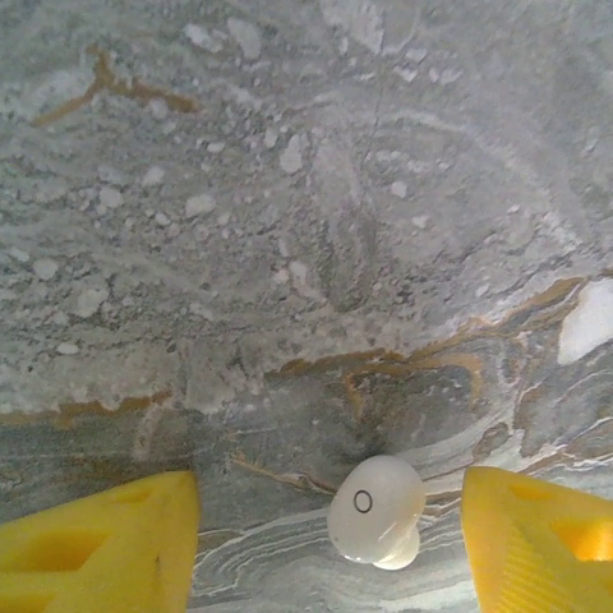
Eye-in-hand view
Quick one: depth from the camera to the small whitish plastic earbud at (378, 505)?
The camera is 9.5 centimeters from the small whitish plastic earbud at (378, 505).
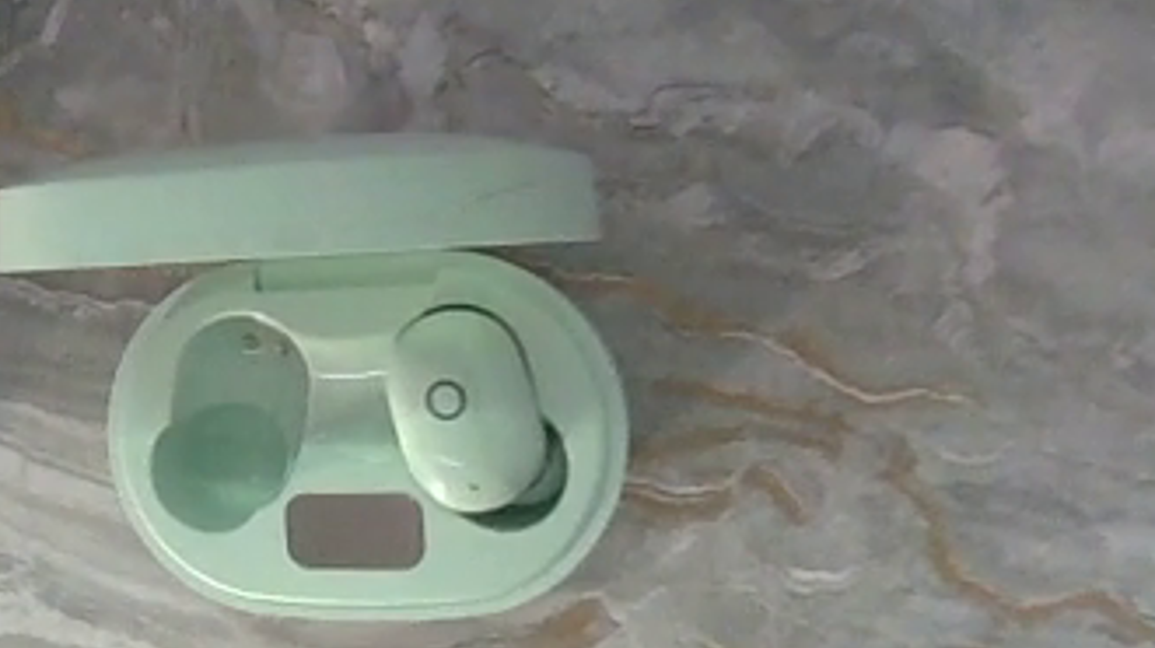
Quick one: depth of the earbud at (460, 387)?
The camera is 14.3 centimeters from the earbud at (460, 387).
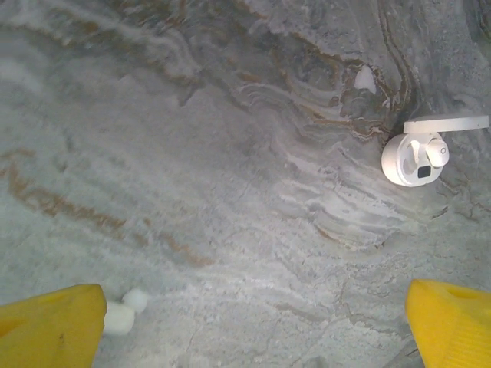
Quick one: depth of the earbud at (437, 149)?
The camera is 22.0 centimeters from the earbud at (437, 149).
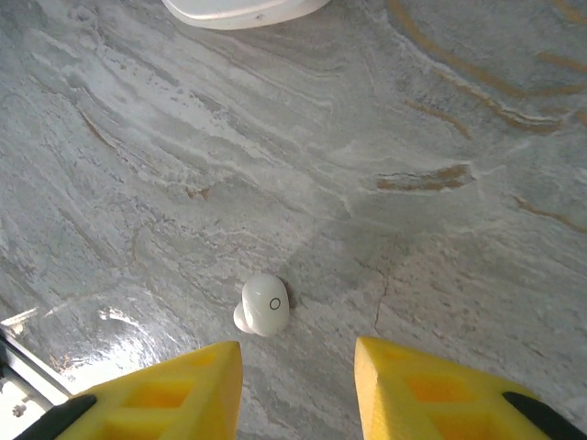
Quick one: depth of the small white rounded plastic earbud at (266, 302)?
The camera is 12.4 centimeters from the small white rounded plastic earbud at (266, 302).
